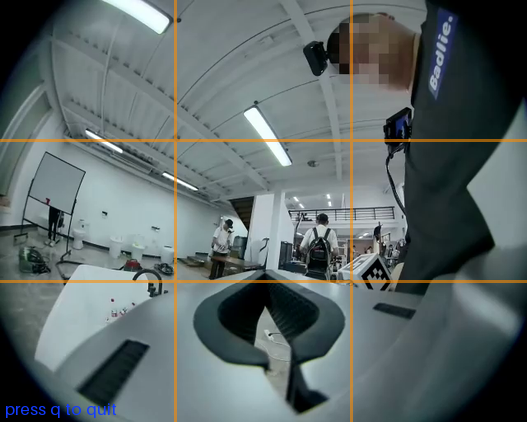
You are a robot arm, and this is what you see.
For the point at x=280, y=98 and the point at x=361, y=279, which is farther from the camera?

the point at x=280, y=98

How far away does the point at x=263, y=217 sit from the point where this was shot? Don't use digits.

thirteen feet

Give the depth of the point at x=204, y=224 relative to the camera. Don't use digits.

seventeen feet

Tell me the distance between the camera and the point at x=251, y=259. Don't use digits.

twelve feet

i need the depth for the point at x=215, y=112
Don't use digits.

five feet

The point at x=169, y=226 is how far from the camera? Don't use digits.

thirteen feet

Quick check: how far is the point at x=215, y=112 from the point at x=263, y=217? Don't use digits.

ten feet

